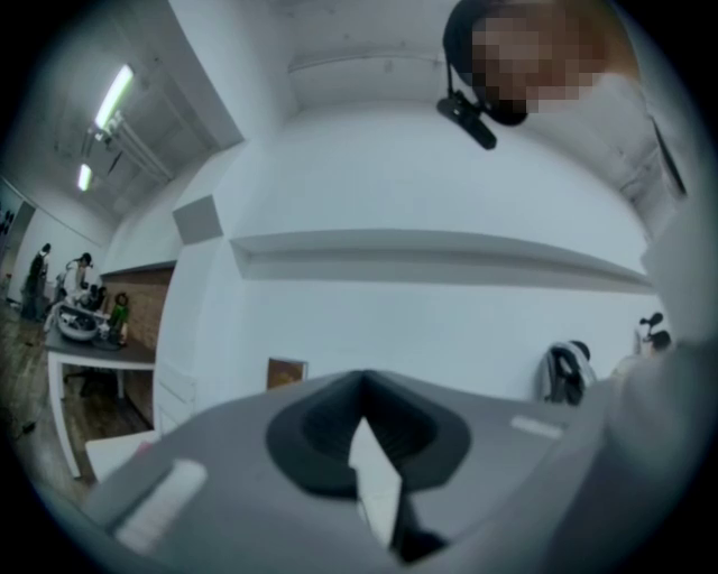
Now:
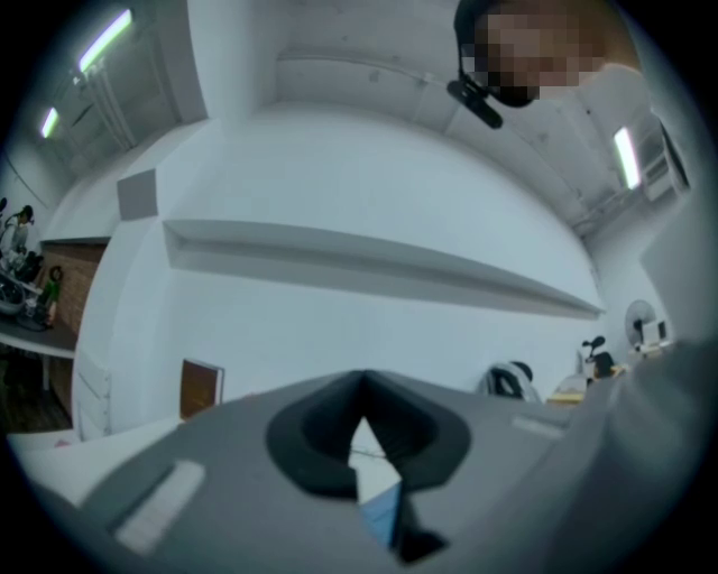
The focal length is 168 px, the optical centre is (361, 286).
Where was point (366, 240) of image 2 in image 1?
[424, 234]
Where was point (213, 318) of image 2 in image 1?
[291, 319]
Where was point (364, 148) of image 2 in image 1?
[400, 143]
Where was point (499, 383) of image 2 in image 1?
[559, 363]
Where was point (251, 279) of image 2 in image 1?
[321, 281]
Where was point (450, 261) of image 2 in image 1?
[504, 244]
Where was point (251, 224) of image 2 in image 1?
[317, 233]
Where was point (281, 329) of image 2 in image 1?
[355, 322]
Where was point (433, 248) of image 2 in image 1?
[487, 234]
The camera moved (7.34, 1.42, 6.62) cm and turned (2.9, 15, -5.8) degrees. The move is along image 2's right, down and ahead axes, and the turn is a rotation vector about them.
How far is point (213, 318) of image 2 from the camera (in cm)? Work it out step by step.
Same point in image 1: (291, 319)
Lens distortion: too large to triangulate
Depth ≈ 50.6 cm
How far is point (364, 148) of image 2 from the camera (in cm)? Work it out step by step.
Same point in image 1: (400, 143)
Lens distortion: too large to triangulate
Depth ≈ 78.9 cm
